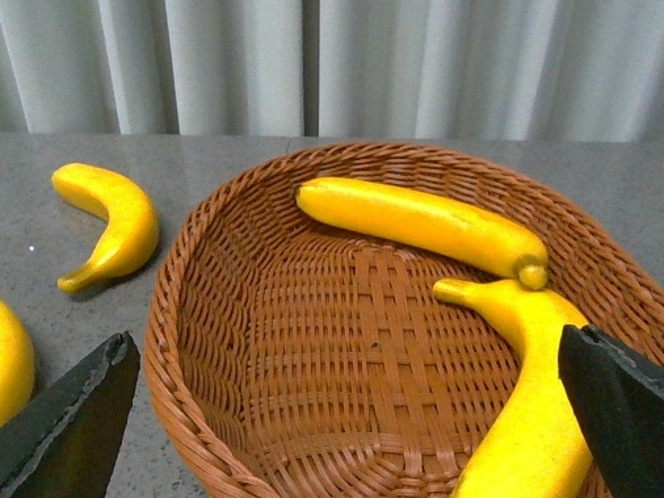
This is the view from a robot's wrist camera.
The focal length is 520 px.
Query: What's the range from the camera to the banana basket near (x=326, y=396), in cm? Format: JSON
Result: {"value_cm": 27.6}
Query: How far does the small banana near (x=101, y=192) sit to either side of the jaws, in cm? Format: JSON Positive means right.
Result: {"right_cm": -16.6}
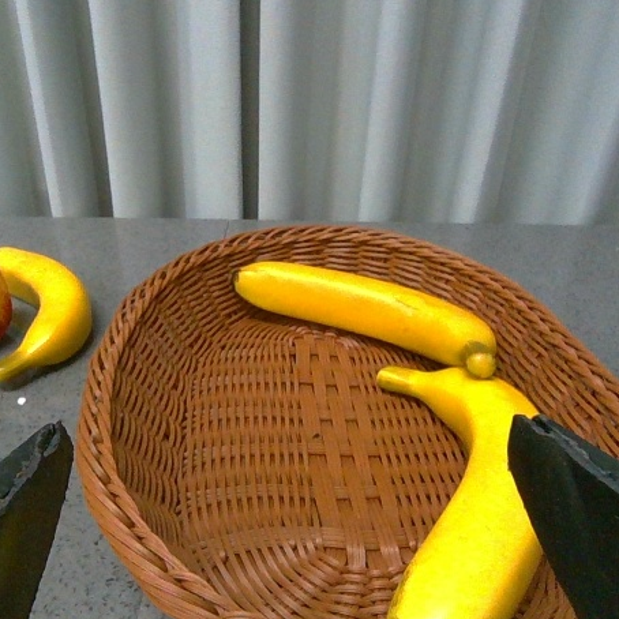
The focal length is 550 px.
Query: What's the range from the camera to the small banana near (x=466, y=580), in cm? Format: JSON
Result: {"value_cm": 19.2}
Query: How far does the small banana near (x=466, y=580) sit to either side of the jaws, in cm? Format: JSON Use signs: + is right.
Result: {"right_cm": 7.7}
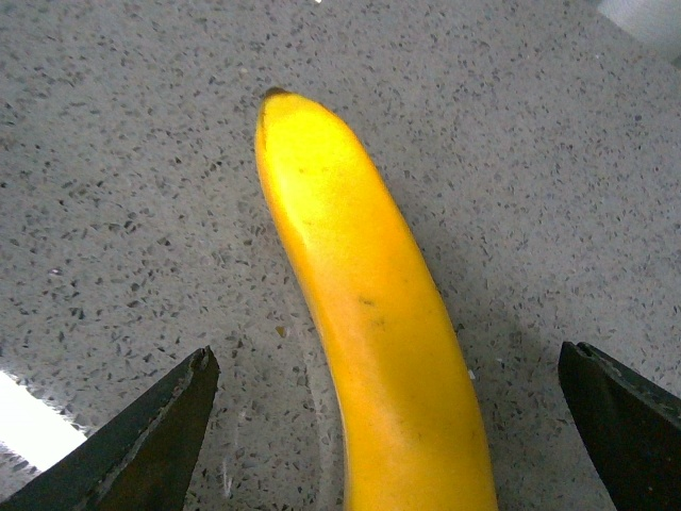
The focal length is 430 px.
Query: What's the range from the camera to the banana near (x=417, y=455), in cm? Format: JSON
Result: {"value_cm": 9.1}
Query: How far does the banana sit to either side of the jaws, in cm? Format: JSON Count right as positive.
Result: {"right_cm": 0.9}
